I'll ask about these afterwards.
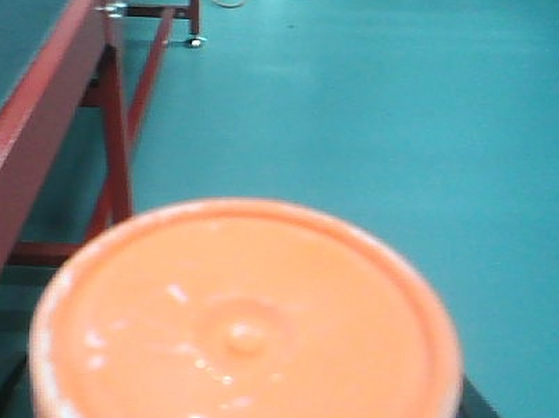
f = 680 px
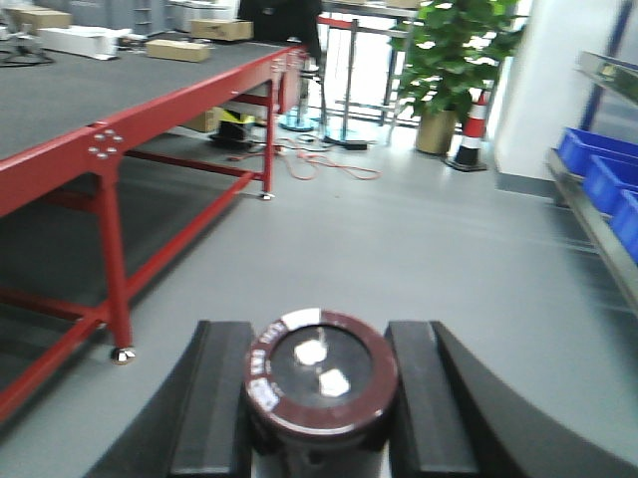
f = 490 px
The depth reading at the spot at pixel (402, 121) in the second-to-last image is 7 ft.
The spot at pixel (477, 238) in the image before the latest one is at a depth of 6 ft.
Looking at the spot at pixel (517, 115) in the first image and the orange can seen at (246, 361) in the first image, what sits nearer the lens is the orange can seen at (246, 361) in the first image.
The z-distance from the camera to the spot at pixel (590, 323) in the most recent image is 6 ft.
